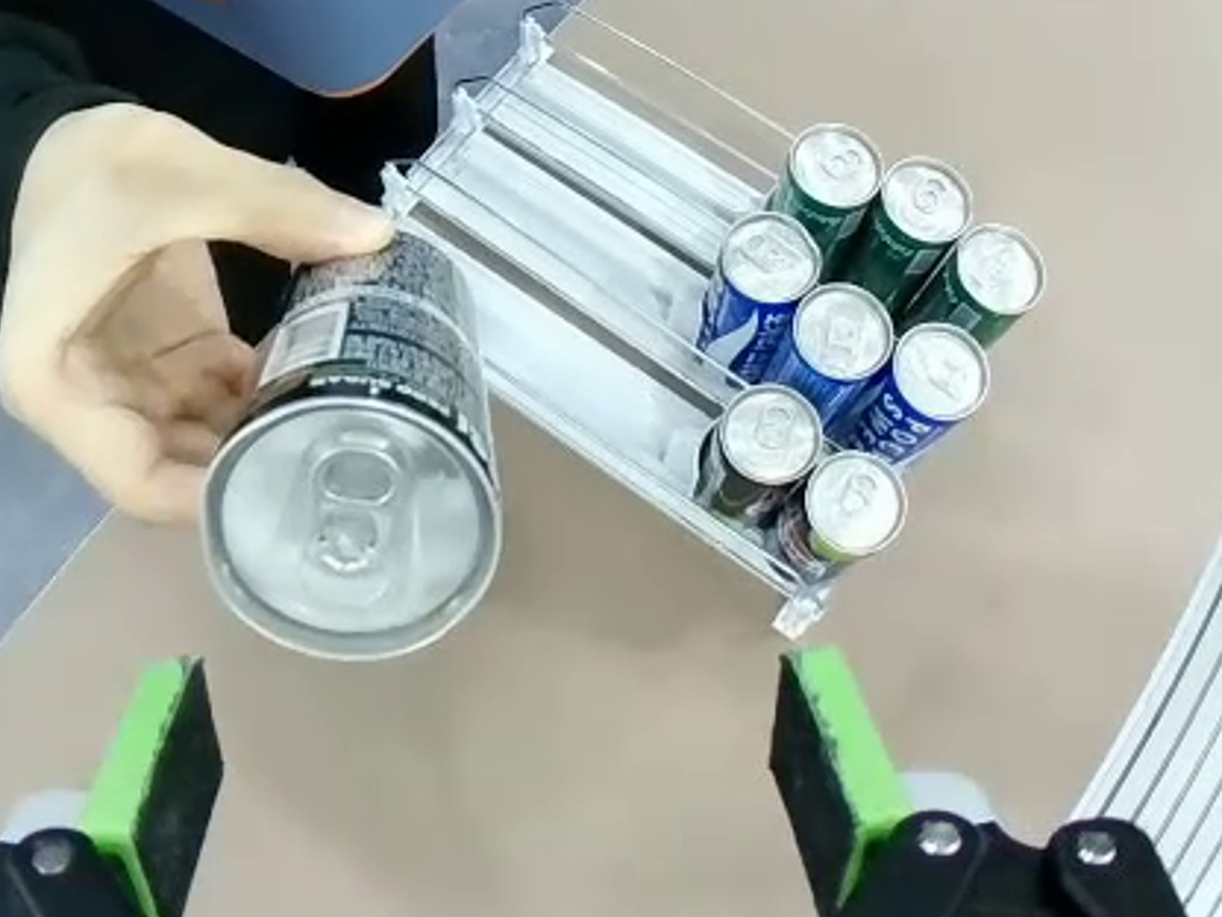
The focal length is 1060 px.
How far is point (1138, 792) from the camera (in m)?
0.65
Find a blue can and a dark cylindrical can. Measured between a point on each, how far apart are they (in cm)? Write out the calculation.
Blue can: pixel (935, 383), depth ≈ 49.2 cm
Dark cylindrical can: pixel (765, 442), depth ≈ 50.7 cm
Gap in the image plane ≈ 9.0 cm
Depth gap = 50.7 − 49.2 = 1.5 cm
Distance = √(gap in the image plane² + depth gap²) = √(9.0² + 1.5²) = 9.1 cm
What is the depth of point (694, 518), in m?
0.60
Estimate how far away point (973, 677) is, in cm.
57.5
